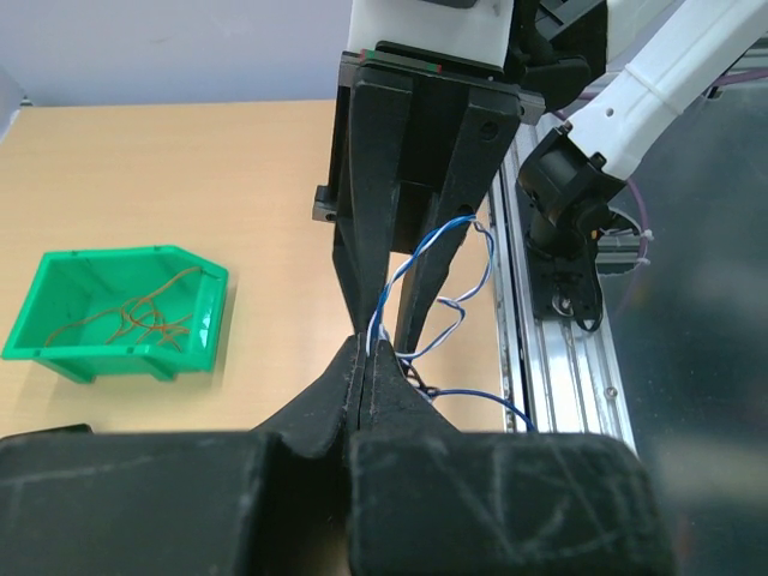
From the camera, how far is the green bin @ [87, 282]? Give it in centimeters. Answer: 51.7 cm
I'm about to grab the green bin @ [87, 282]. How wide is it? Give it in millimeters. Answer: 127 mm
